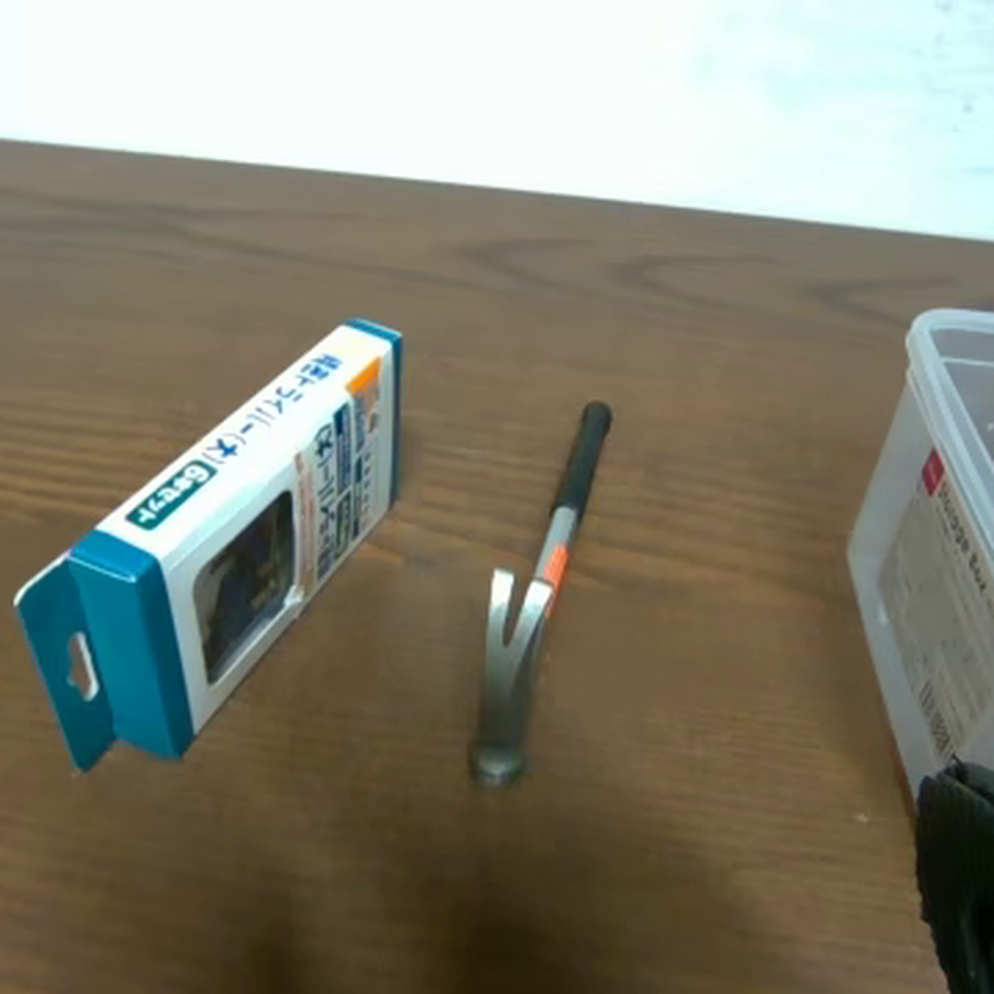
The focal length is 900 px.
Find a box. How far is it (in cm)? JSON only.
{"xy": [156, 611], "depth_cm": 22.4}
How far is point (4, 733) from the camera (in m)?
0.266
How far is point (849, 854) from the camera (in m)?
0.255
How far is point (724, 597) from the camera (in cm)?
32.8
